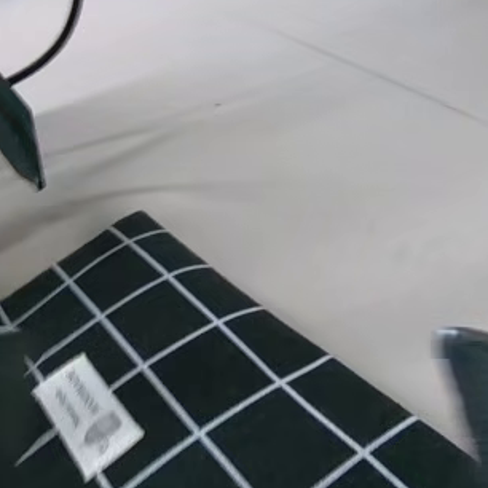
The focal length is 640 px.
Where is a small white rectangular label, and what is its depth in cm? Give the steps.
Pixel: (96, 426)
Edges: (59, 434), (113, 396)
Span in the image = sqrt((113 - 59)^2 + (434 - 396)^2) = 66 px
Physical span ≈ 2.4 cm
Distance from the camera = focal length * physical span / span in the image = 640 * 2.4 / 66 = 23.3 cm
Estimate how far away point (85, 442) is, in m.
0.232
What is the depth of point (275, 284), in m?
0.274
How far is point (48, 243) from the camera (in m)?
0.342
